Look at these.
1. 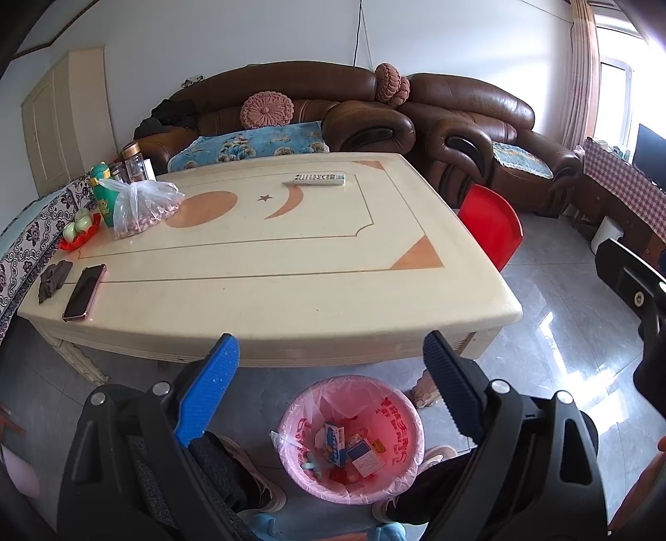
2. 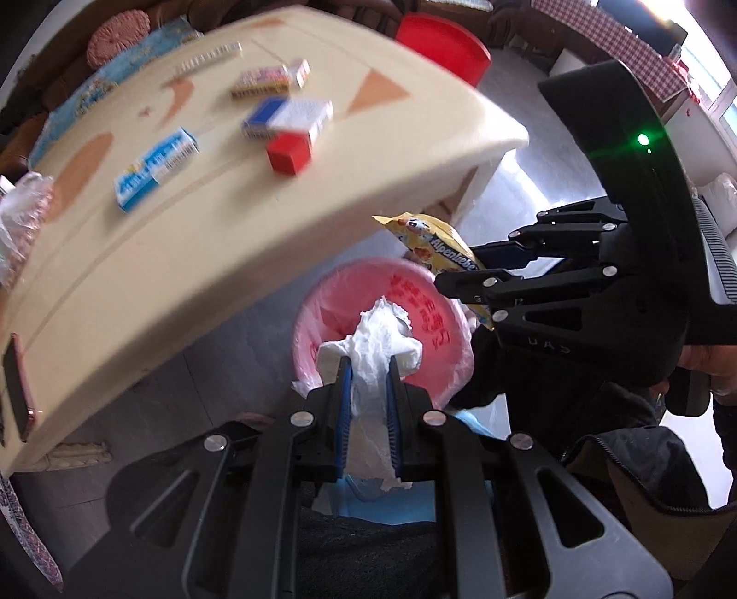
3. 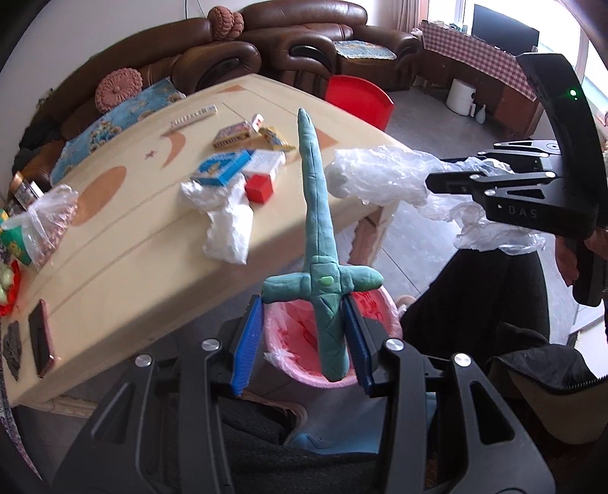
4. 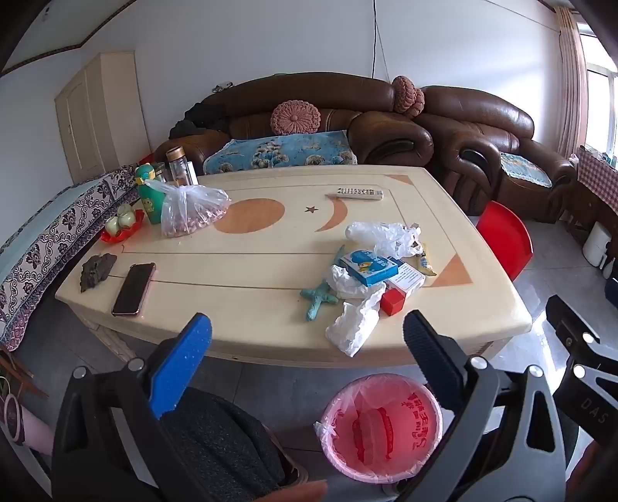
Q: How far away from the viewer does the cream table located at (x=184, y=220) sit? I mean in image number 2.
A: The cream table located at (x=184, y=220) has a depth from the camera of 230 millimetres.
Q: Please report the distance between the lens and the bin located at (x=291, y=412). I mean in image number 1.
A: The camera sees the bin located at (x=291, y=412) at a depth of 416 millimetres.
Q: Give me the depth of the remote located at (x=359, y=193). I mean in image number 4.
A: The remote located at (x=359, y=193) sits 684 millimetres from the camera.
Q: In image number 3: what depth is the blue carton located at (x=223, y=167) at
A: The distance between the lens and the blue carton located at (x=223, y=167) is 306 millimetres.
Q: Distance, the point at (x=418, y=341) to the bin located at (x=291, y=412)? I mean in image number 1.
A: The bin located at (x=291, y=412) lies at a distance from the point at (x=418, y=341) of about 264 millimetres.
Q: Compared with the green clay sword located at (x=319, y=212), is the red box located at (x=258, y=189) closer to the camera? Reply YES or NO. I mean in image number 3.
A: NO
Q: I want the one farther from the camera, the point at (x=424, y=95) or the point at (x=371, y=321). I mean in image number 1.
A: Between the point at (x=424, y=95) and the point at (x=371, y=321), the object deeper in the scene is the point at (x=424, y=95).
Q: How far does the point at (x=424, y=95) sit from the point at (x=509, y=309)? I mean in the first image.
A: The point at (x=424, y=95) lies at a distance from the point at (x=509, y=309) of about 1908 millimetres.
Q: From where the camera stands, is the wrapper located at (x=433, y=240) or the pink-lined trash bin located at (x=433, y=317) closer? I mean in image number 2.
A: Of the pink-lined trash bin located at (x=433, y=317) and the wrapper located at (x=433, y=240), the one nearer the lens is the wrapper.
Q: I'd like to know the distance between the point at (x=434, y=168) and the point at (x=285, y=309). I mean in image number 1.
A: The 3D distance between the point at (x=434, y=168) and the point at (x=285, y=309) comes to 1361 millimetres.
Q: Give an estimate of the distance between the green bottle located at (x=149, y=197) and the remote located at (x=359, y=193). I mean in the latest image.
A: The Euclidean distance from the green bottle located at (x=149, y=197) to the remote located at (x=359, y=193) measures 661 millimetres.
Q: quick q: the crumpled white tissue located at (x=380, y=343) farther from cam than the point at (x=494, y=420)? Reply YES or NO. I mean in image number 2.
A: NO
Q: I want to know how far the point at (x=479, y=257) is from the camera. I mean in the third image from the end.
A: Along the camera's viewing axis, the point at (x=479, y=257) is 173 millimetres out.
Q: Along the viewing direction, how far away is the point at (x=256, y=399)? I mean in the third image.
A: The point at (x=256, y=399) has a depth from the camera of 508 millimetres.
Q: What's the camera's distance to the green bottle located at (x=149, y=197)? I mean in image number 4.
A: Measured from the camera, the green bottle located at (x=149, y=197) is 619 millimetres away.
